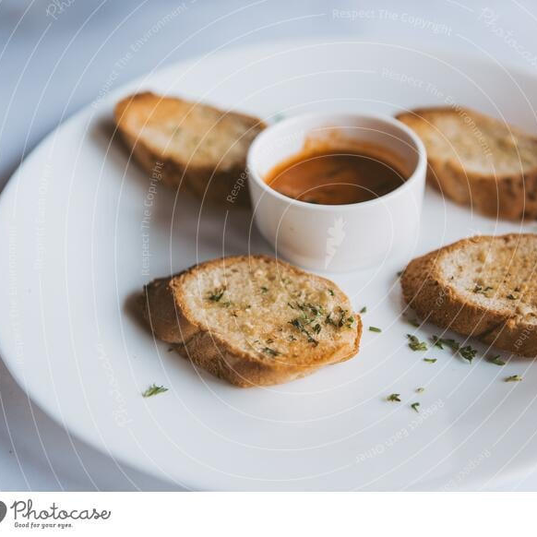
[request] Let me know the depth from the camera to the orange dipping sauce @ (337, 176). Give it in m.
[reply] Depth: 0.442 metres.
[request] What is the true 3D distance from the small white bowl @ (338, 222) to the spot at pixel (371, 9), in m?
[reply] 0.187 metres
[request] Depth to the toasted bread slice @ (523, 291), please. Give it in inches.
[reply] Looks like 15.7 inches.
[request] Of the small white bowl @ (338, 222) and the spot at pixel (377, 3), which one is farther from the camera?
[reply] The spot at pixel (377, 3) is more distant.
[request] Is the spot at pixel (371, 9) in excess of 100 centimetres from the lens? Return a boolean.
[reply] false
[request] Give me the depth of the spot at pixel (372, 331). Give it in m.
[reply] About 0.402 metres from the camera.
